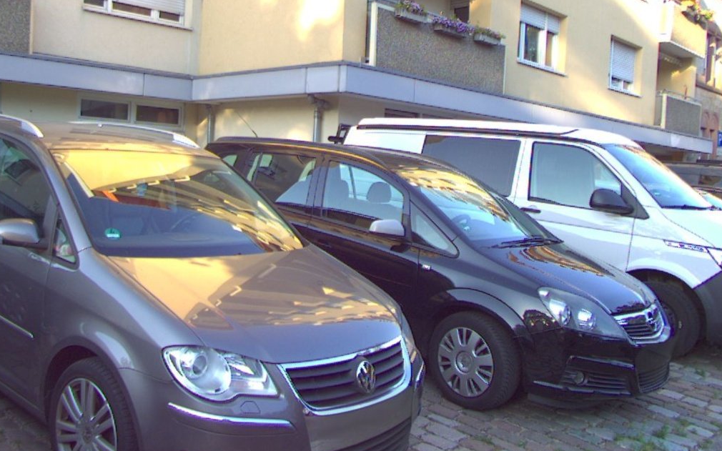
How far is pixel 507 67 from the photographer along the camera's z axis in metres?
15.7

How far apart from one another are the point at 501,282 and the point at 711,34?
24.5m

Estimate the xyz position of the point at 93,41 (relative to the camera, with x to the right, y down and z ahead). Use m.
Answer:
(-5.04, -3.32, 12.62)

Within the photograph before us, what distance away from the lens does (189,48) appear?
14260 mm

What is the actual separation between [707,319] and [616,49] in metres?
16.3

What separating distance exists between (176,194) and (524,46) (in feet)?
46.0

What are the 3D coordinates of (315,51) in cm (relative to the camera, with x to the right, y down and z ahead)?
(-82, -294, 1242)

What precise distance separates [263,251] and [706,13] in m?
25.0

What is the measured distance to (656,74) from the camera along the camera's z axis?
917 inches

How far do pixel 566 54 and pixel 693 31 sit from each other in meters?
8.10

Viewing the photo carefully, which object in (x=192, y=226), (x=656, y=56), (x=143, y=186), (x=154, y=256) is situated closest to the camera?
(x=154, y=256)

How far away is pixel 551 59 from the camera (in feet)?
62.2

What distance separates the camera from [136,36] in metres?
13.3

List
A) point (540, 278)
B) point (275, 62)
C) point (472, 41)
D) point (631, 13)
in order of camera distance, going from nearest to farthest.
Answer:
1. point (540, 278)
2. point (275, 62)
3. point (472, 41)
4. point (631, 13)

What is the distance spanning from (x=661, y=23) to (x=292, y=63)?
51.6ft

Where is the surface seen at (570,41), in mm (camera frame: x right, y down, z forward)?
(5079, -4413, 18663)

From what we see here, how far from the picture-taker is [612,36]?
20.5m

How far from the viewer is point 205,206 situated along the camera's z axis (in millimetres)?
3982

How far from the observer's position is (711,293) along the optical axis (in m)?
6.52

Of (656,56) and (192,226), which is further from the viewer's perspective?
(656,56)

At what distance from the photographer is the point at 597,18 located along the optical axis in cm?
1980

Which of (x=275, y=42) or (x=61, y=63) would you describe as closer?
(x=61, y=63)

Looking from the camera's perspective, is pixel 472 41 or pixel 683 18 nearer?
pixel 472 41
